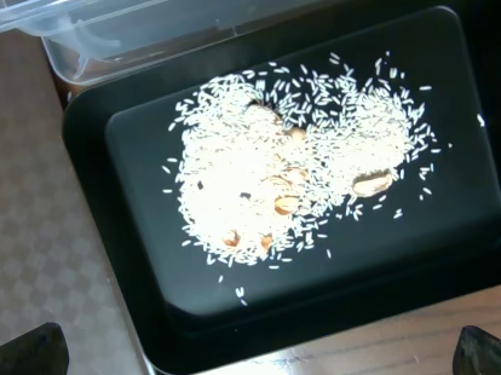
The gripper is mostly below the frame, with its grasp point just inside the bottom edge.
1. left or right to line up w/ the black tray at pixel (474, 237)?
right
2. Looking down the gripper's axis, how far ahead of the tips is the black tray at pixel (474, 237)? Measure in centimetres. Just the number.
17.3
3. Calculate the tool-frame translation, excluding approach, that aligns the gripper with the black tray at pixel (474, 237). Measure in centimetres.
right 15.3, down 5.7
